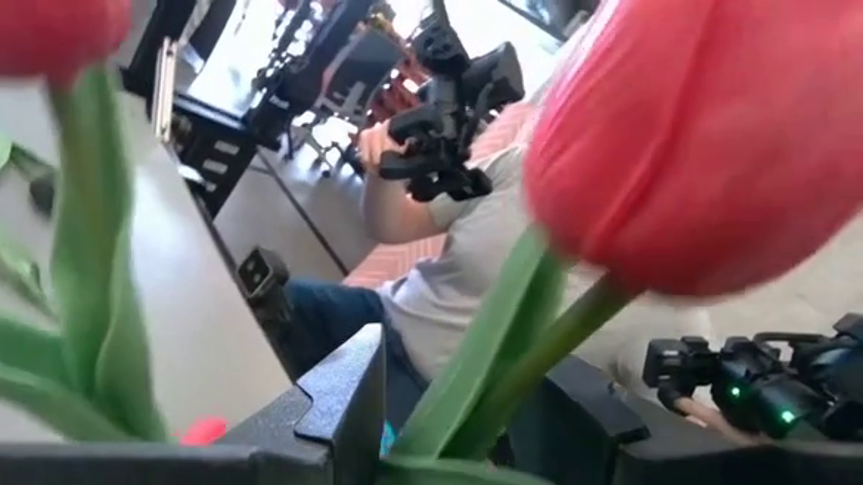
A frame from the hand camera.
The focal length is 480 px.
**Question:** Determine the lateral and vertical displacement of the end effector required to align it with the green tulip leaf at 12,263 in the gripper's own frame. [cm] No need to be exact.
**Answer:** 29 centimetres to the left, 6 centimetres down

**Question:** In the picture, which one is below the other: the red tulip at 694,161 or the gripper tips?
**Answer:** The gripper tips

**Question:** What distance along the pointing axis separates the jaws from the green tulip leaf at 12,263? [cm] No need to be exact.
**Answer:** About 23 centimetres

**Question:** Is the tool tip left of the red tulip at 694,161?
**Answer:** Yep

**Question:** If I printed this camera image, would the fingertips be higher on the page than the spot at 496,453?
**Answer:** Yep

